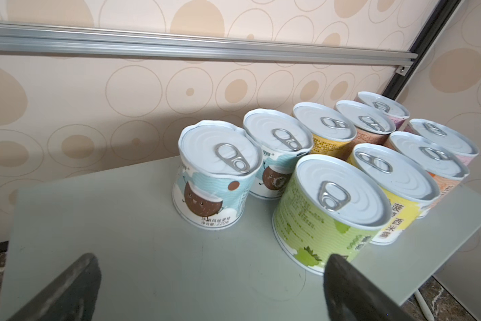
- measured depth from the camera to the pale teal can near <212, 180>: 0.173 metres
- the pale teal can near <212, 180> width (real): 0.061 metres
